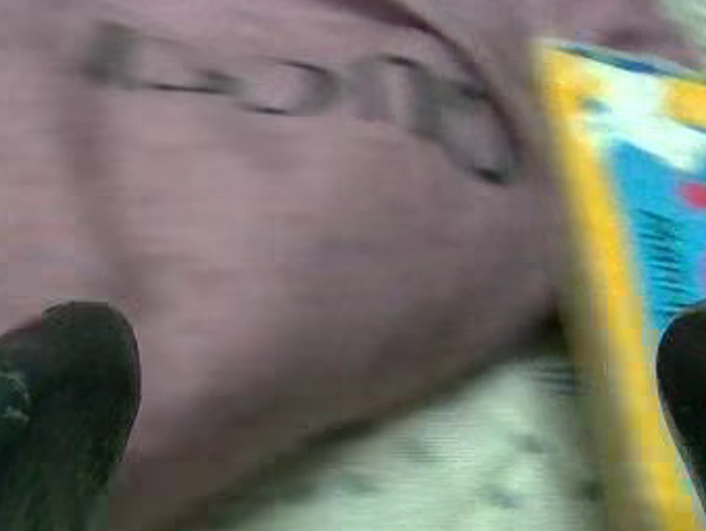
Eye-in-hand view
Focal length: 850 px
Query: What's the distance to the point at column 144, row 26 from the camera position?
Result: about 17.3 centimeters
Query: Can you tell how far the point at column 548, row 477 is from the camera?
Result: about 17.7 centimeters
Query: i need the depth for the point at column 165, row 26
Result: about 17.6 centimeters
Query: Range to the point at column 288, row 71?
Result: about 16.8 centimeters
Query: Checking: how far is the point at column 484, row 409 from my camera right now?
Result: about 18.3 centimeters
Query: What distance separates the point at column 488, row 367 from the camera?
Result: about 18.7 centimeters
